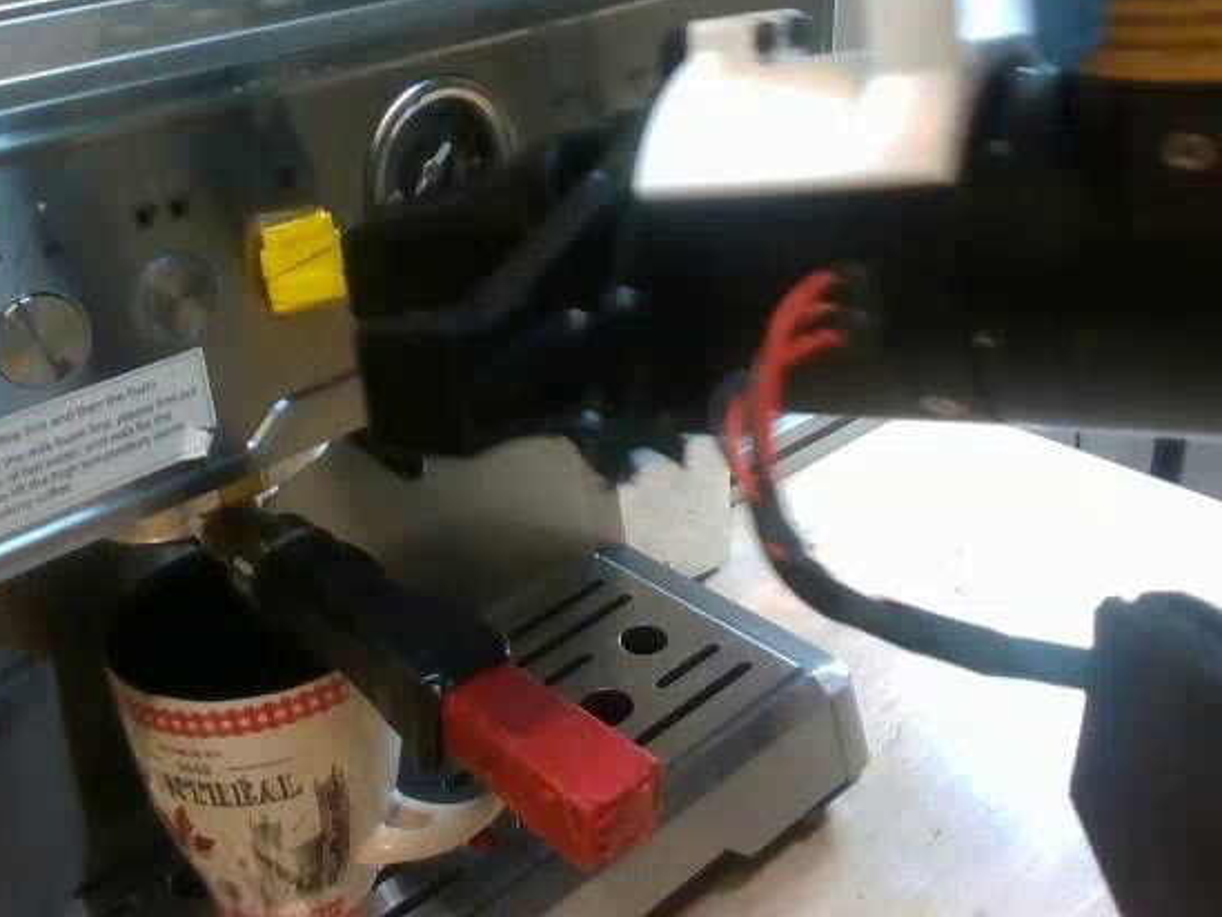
The length of the red-ended handle seen at 582,784 is about 4.8 cm.
The real width of the red-ended handle seen at 582,784 is roughly 2.4 cm.
Depth-wise, of the mug seen at 270,762 and the red-ended handle seen at 582,784, the nearer is the red-ended handle.
The distance from the mug seen at 270,762 to the steel drip tray seen at 749,715 is 18.4 cm.
